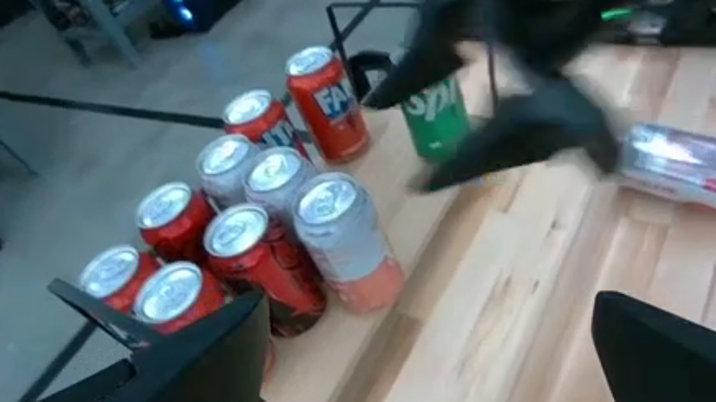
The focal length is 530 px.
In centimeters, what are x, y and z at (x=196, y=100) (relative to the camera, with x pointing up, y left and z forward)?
(49.1, 79.3, 267.8)

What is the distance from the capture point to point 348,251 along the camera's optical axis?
1.397 ft

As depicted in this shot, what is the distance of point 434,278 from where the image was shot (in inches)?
21.23

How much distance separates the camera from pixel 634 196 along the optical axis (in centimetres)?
52.6

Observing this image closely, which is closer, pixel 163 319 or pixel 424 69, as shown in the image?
pixel 424 69

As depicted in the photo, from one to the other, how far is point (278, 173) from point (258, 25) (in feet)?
9.159

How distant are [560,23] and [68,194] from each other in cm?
264.0

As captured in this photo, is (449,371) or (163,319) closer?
(163,319)

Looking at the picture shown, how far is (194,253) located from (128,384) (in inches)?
16.14

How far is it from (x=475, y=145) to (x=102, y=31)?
3430mm

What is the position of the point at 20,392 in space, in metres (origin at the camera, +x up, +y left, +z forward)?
(-0.630, 1.102, 1.756)

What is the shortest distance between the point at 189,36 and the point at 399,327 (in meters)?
3.115

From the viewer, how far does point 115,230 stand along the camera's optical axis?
2173mm

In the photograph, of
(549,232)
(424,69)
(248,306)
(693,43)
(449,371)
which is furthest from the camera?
(693,43)

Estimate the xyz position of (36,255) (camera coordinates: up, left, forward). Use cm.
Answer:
(-22.7, 132.8, 224.9)

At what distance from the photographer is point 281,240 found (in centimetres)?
42.8

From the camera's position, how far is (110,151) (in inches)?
102.90

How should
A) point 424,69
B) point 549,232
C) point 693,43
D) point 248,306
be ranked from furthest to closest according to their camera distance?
point 693,43
point 549,232
point 424,69
point 248,306

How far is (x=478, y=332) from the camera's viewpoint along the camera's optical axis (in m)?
0.483

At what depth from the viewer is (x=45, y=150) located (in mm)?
2855

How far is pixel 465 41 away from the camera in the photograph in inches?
13.13

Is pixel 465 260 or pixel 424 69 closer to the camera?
pixel 424 69

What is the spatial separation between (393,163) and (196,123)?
82.50 inches
